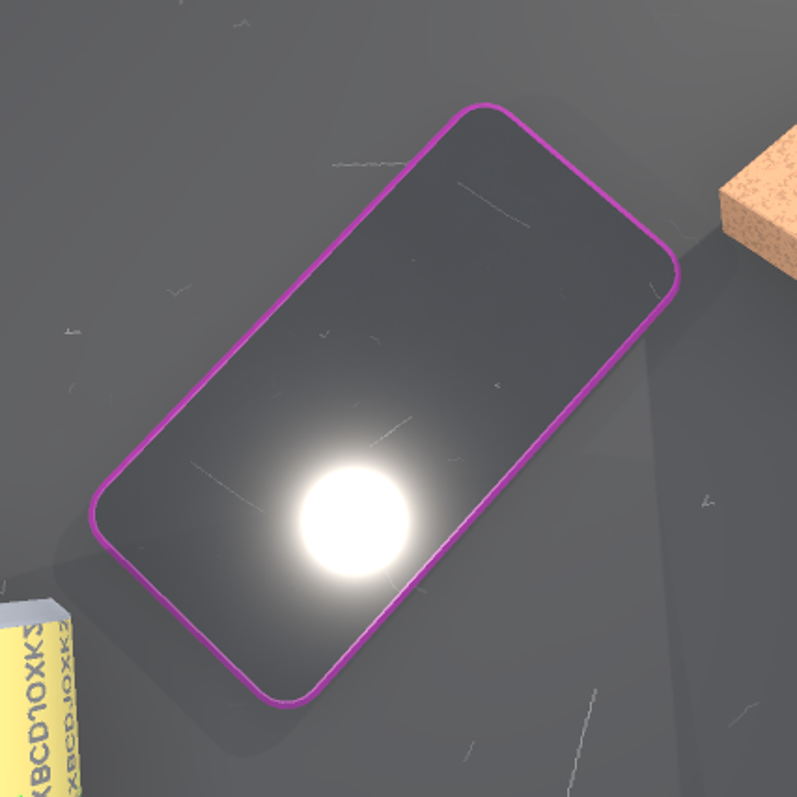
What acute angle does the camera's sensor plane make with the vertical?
81°
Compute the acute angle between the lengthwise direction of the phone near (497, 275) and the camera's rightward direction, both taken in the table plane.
48°
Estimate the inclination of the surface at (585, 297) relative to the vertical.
90°
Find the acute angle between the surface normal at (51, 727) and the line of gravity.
73°
